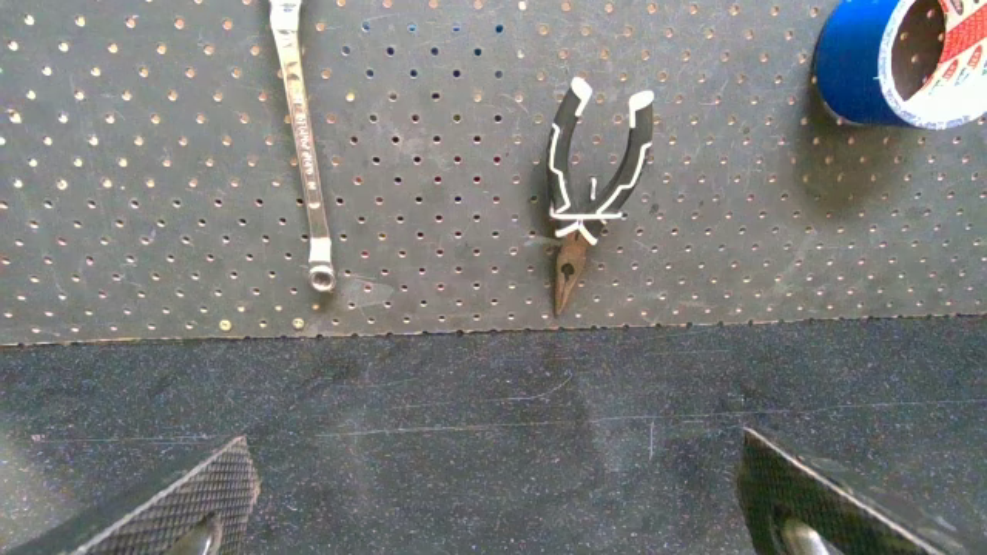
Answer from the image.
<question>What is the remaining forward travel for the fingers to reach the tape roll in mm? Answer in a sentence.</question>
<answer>The forward distance from the fingertips along the gripper's axis to the tape roll is 248 millimetres.</answer>
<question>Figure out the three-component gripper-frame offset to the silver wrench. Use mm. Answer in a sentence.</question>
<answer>The three-part move needed to put the fingertips on the silver wrench is 120 millimetres to the left, 72 millimetres up and 219 millimetres forward.</answer>
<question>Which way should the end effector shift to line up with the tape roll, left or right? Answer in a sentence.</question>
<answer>Aligning the TCP with the tape roll requires a shift to the right.</answer>
